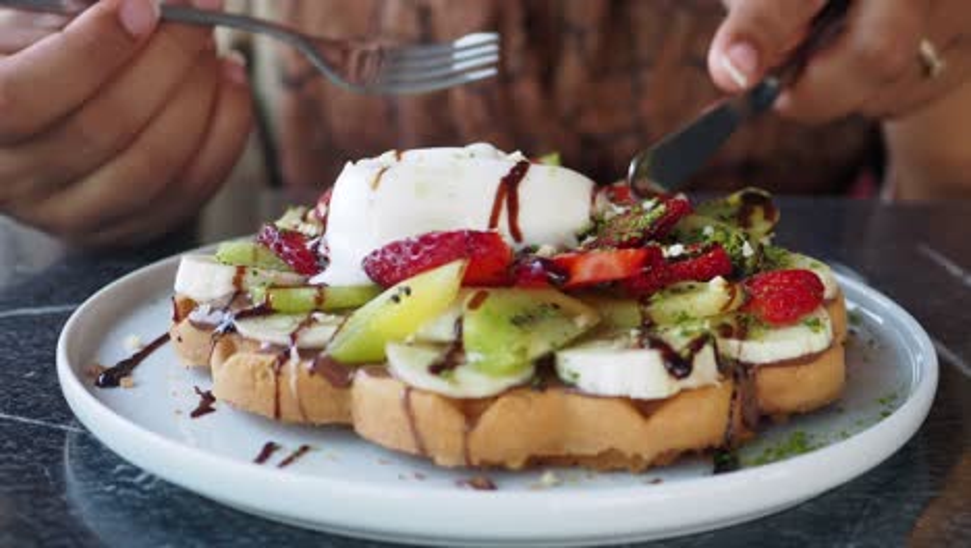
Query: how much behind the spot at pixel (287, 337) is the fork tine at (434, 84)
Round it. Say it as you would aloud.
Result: twenty centimetres
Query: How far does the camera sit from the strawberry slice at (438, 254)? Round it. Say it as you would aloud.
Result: forty-four centimetres
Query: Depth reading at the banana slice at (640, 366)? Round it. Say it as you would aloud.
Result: forty-one centimetres
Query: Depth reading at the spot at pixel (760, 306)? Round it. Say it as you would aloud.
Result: forty-four centimetres
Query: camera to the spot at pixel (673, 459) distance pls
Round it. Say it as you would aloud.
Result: forty-two centimetres
